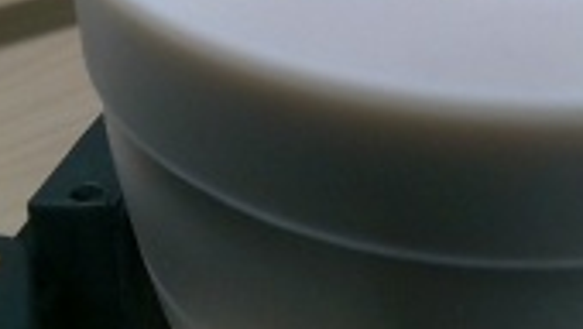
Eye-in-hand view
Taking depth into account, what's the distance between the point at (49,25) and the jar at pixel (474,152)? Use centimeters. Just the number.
33.0
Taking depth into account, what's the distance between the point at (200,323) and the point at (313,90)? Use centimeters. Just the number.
3.2
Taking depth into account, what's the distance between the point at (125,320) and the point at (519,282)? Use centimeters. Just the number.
4.4
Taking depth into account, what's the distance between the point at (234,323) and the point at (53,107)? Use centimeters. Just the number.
24.6
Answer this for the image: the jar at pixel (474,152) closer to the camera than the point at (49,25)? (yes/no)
Yes
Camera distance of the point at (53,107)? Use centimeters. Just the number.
29.2
